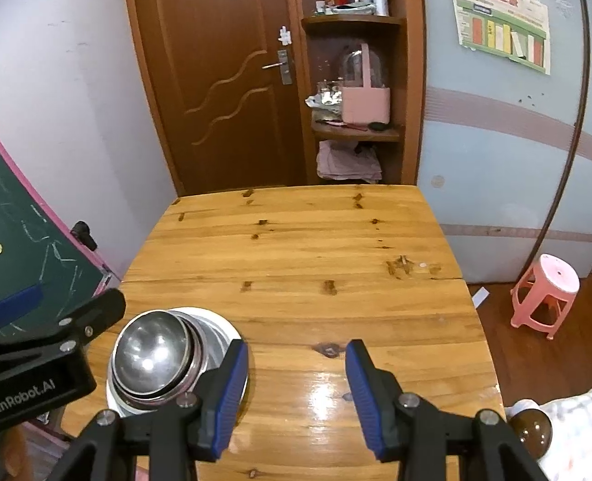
### Give me the range from the camera to the surface at (x=65, y=333).
around 0.082 meters

### Give me the range from the camera to the surface at (x=338, y=44).
around 1.122 meters

### Give me the range from the camera to the surface at (x=149, y=392).
around 0.237 meters

### Give me the range from the camera to the surface at (x=317, y=71).
around 1.228 meters

### Give me the range from the camera to the surface at (x=475, y=261).
around 1.131 meters

